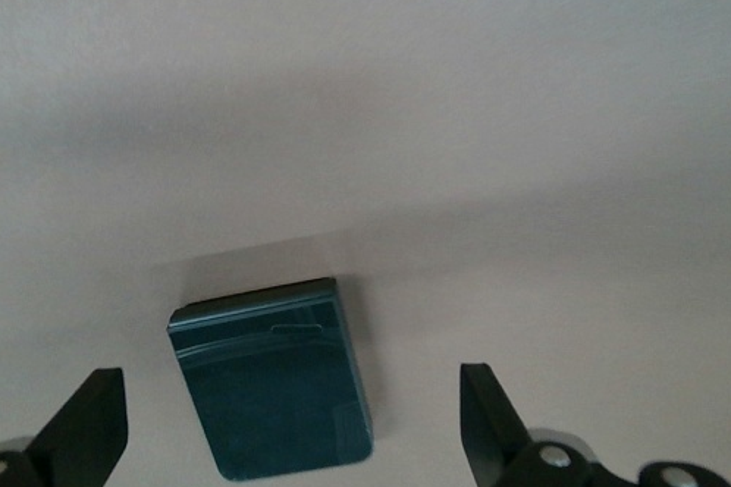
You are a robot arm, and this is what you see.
- How far should the jaws open to grab the black phone? I need it in centimetres. Answer in JSON.
- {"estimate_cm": 6.9}
- Depth to the black phone, please. I need it in centimetres. Answer in JSON.
- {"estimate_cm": 23.1}
